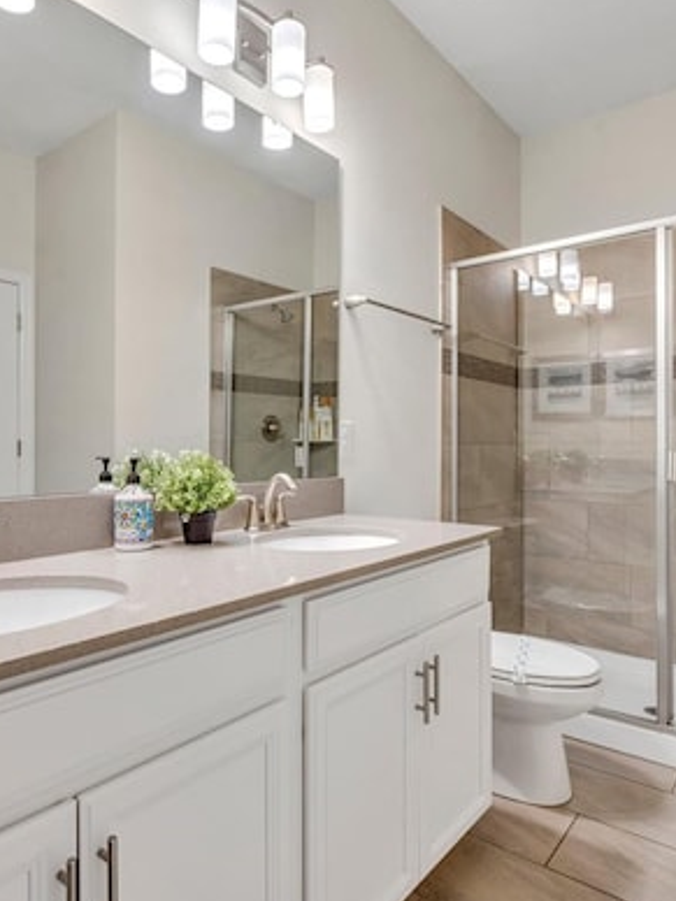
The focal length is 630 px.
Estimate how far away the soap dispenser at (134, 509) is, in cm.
134.9
